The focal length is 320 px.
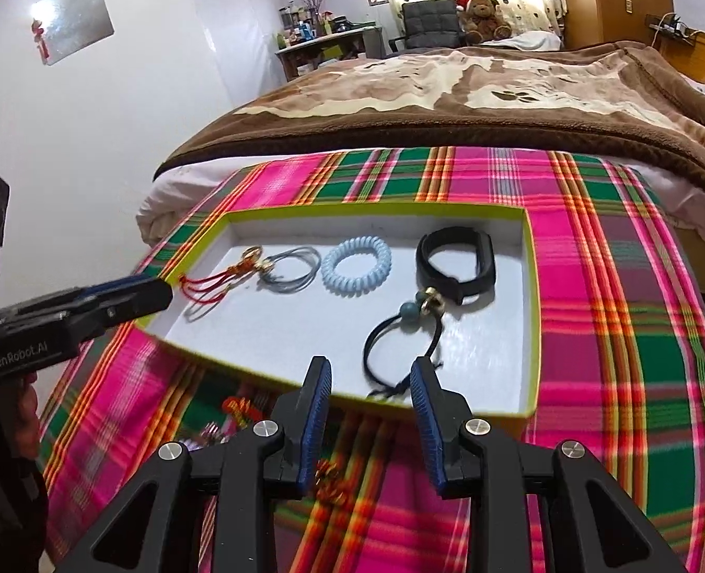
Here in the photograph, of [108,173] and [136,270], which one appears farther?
[108,173]

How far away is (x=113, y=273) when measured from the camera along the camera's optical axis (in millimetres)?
1188

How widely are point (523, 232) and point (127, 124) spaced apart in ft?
5.491

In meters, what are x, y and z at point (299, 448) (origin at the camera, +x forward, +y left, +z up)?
(0.072, 0.014, -0.040)

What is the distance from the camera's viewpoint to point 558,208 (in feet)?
0.755

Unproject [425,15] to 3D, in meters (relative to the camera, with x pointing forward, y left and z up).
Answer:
(1.673, -0.496, 1.971)

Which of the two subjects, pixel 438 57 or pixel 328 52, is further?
pixel 328 52

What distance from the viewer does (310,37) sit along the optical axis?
1.928 meters

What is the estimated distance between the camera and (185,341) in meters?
0.235

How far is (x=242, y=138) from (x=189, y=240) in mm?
387

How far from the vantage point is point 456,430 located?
7.6 cm

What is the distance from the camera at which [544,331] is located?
165 mm

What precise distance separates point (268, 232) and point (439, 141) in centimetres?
32.0

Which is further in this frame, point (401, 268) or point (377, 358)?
point (401, 268)

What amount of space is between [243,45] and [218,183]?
1.826 meters

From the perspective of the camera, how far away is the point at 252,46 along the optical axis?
5.637 ft

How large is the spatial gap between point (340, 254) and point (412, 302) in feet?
0.270

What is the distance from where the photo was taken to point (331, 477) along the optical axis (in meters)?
0.140

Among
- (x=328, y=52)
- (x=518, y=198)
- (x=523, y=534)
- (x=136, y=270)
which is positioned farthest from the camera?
(x=328, y=52)

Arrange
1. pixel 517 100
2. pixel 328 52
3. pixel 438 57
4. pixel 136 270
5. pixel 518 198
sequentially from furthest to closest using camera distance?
1. pixel 328 52
2. pixel 438 57
3. pixel 517 100
4. pixel 136 270
5. pixel 518 198

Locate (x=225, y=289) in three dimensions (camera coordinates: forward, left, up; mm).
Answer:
(263, 110, -3)

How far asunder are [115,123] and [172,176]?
907mm

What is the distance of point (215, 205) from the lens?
1.330 feet
